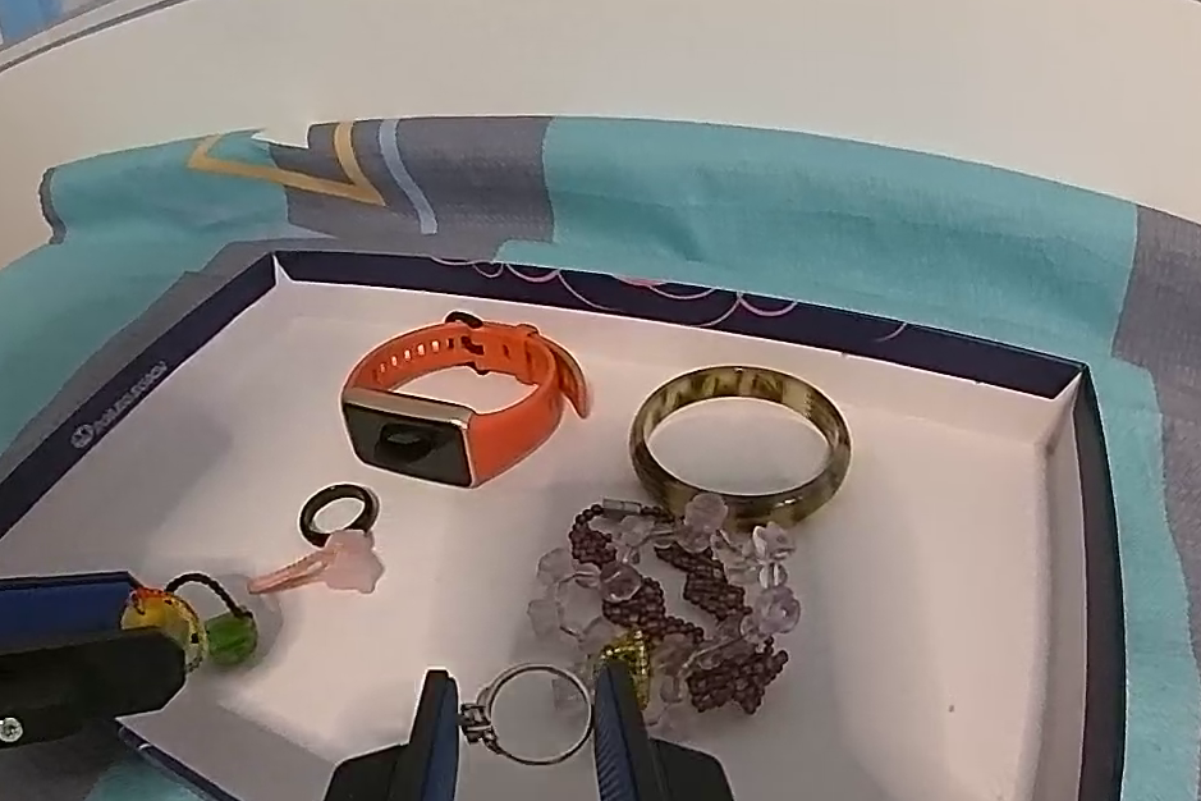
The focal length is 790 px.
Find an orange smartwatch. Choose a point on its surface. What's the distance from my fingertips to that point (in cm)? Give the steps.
Where the fingertips would meet: pixel (527, 716), depth ≈ 12.9 cm
Orange smartwatch: pixel (421, 438), depth ≈ 21.7 cm
Ahead = object depth − fingertip depth = 21.7 − 12.9 = 8.8 cm
Right of the fingertips ≈ -2.9 cm
Down from the fingertips ≈ -5.4 cm
Total distance = √(ahead² + right² + down²) = √(8.8² + (-2.9)² + (-5.4)²) = 10.7 cm
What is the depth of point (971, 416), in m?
0.206
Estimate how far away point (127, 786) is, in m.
0.169
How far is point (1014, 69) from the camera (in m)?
0.223
